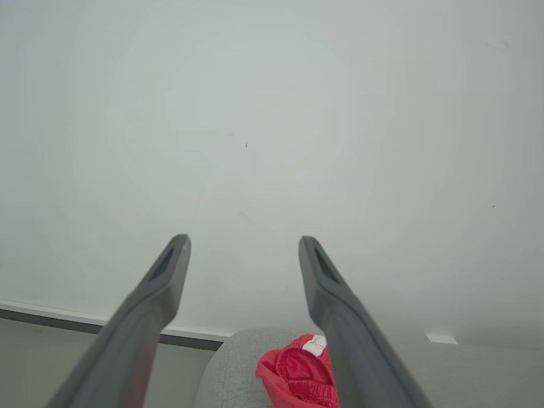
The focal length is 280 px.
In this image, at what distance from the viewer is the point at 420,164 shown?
1.827 feet

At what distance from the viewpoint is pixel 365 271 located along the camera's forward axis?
63.9 cm

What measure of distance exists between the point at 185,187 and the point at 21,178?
0.40 meters

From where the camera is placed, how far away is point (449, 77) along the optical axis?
20.01 inches

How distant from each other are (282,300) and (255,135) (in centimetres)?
39.9

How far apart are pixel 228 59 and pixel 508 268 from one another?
2.382 feet

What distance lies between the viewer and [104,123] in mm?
553

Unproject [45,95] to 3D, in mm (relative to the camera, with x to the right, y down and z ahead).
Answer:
(-471, -228, 537)

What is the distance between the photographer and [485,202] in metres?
0.57

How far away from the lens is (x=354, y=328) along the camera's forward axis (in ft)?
0.22

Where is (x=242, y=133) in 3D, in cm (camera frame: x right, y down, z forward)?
(-6.3, -13.8, 55.2)

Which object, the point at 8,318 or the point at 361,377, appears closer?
the point at 361,377

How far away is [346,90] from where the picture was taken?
522mm

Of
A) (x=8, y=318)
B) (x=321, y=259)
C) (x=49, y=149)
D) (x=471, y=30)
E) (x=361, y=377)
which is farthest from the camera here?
(x=8, y=318)

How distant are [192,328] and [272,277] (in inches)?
11.15

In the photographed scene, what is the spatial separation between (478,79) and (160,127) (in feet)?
1.92

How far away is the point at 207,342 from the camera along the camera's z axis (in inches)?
28.66

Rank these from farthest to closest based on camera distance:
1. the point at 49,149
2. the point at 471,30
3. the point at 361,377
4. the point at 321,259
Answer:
1. the point at 49,149
2. the point at 471,30
3. the point at 321,259
4. the point at 361,377

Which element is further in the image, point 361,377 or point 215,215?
point 215,215

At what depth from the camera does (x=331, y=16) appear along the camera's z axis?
0.49 m

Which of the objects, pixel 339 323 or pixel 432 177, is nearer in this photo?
pixel 339 323

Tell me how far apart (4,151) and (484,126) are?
3.271ft

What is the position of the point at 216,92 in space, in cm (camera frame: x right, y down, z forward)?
(-11.0, -21.0, 53.0)
